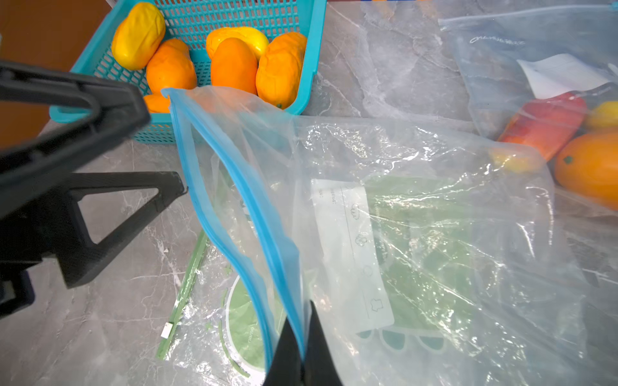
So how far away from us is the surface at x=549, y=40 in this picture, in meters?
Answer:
Maybe 0.322 m.
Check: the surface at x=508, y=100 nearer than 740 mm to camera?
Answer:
Yep
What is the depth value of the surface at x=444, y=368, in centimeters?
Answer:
Approximately 20.1 cm.
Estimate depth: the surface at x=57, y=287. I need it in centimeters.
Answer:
The surface at x=57, y=287 sits about 30.9 cm away.
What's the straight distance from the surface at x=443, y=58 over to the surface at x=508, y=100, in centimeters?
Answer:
approx 10.8 cm
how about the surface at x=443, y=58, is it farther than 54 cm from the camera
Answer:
Nope
